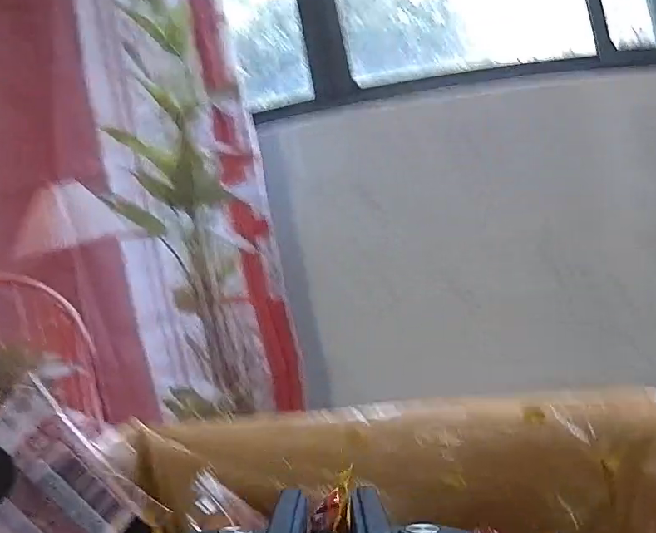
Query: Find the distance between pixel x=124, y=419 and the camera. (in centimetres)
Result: Roughly 113.8 centimetres.
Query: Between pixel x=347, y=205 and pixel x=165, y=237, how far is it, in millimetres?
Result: Roughly 523 millimetres.
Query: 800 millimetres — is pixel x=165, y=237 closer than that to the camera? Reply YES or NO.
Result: NO.
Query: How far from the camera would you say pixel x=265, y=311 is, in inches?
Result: Roughly 55.3 inches.
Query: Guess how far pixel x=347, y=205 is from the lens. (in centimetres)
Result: Roughly 157.8 centimetres.
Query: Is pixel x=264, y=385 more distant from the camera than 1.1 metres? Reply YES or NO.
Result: YES.
